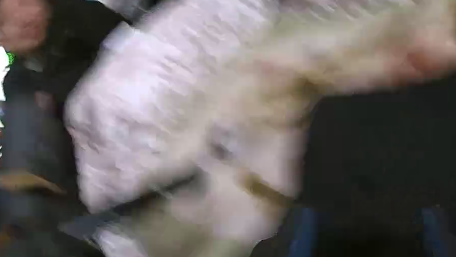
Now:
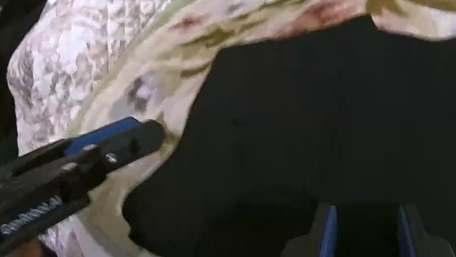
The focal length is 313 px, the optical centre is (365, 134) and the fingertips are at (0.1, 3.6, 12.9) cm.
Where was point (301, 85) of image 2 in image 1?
[419, 131]
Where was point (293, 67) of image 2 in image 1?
[405, 113]
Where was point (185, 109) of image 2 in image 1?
[281, 163]
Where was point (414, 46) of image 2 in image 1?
out of view
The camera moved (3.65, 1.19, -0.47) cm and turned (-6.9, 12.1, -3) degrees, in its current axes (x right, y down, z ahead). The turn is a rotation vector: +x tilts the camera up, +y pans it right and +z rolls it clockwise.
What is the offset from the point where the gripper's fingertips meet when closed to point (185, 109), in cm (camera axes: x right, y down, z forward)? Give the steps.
Match in image 1: (281, 163)
Lens distortion: too large to triangulate
Depth by eye ≈ 26.4 cm
Right of the camera ≈ -17.2 cm
Down from the camera ≈ -2.3 cm
From the fingertips = (right, down, depth) − fingertips = (-17.2, -2.3, 26.4) − (0.1, 3.6, 12.9) = (-17.3, -5.9, 13.5) cm
Between the fingers? no
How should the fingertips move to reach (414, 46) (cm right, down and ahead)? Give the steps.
Match in image 1: out of view, so can't triangulate
Depth by eye ≈ 20.3 cm
Right of the camera ≈ 3.3 cm
Down from the camera ≈ -5.9 cm
From the fingertips = (right, down, depth) − fingertips = (3.3, -5.9, 20.3) − (0.1, 3.6, 12.9) = (3.2, -9.5, 7.4) cm
Between the fingers? no
